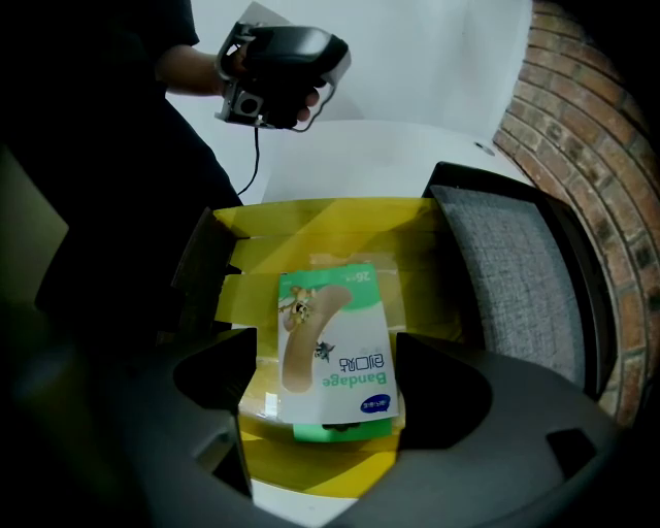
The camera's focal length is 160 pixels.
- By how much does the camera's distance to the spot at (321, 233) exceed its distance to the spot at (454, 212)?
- About 2.7 in
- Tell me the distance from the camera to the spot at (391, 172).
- About 8.1 in
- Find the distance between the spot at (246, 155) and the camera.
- About 19.2 in
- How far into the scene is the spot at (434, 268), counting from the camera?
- About 4.7 in
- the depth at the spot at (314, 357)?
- About 3.6 in
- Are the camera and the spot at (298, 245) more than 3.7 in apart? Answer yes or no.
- Yes
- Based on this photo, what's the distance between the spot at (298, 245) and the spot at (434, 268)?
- About 4.9 in
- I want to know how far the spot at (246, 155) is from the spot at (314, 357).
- About 26.4 in
